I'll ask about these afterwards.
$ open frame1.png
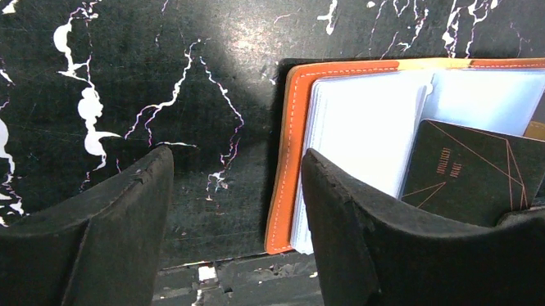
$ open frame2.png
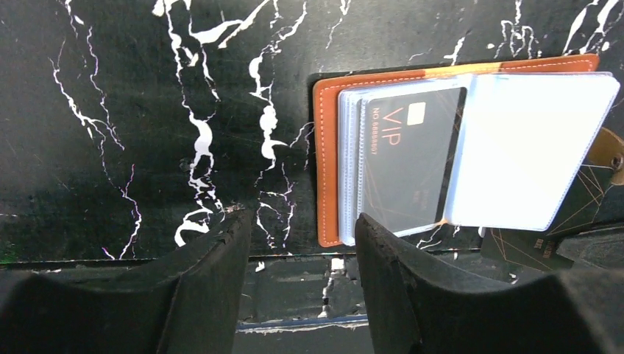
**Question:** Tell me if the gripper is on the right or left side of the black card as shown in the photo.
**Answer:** left

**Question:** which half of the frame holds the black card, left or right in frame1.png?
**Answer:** right

